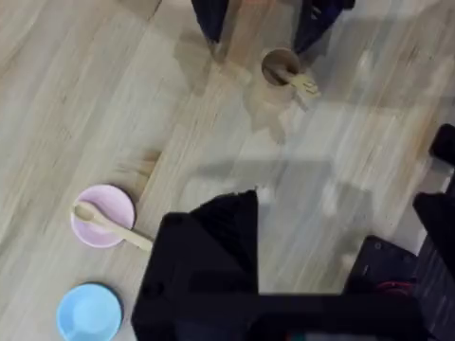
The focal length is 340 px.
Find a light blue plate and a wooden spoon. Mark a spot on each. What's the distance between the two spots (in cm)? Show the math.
Light blue plate: pixel (88, 312), depth ≈ 43.3 cm
Wooden spoon: pixel (86, 212), depth ≈ 43.0 cm
Difference in the image plane ≈ 12.5 cm
Depth difference = 43.3 - 43.0 = 0.3 cm
Distance = √(difference in the image plane² + depth difference²) = √(12.5² + 0.3²) = 12.5 cm
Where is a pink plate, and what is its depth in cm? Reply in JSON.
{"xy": [105, 195], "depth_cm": 43.8}
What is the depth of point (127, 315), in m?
0.437
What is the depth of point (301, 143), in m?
0.454
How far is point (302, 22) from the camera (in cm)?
38.8
